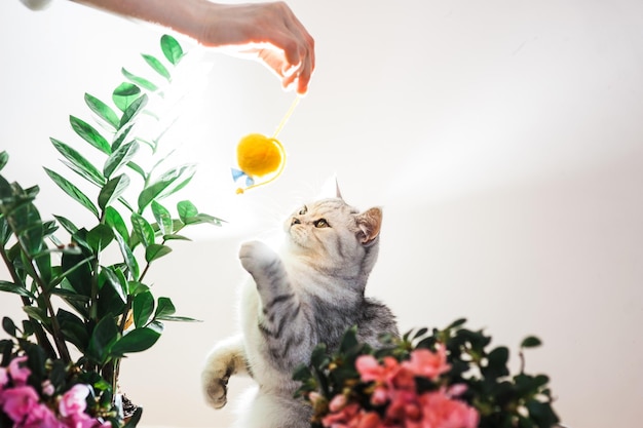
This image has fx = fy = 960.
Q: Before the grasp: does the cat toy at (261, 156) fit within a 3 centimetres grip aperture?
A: No
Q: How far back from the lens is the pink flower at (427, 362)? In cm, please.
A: Roughly 80.5 centimetres from the viewpoint.
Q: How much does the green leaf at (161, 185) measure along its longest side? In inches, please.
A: I'd guess 3.1 inches.
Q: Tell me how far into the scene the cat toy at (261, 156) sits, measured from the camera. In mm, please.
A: I'd say 1102 millimetres.
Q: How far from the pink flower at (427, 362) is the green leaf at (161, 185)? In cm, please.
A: Looks like 45.3 centimetres.
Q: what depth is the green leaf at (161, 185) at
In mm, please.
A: Maybe 1125 millimetres.
